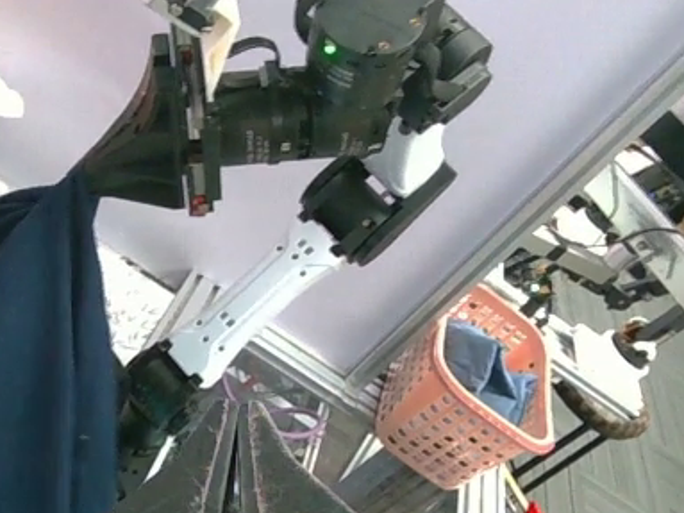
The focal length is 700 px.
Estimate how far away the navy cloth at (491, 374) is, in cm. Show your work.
True span ≈ 15.4 cm
Edge pixels: (445, 332), (526, 405)
Span in pixels = √((526 − 445)² + (405 − 332)²) = 109 px
Distance from the camera = focal length × true span / span in pixels = 700 × 15.4 / 109 = 98.9 cm
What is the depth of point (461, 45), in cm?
40.8
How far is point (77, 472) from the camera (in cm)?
44.9
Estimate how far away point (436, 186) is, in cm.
64.4
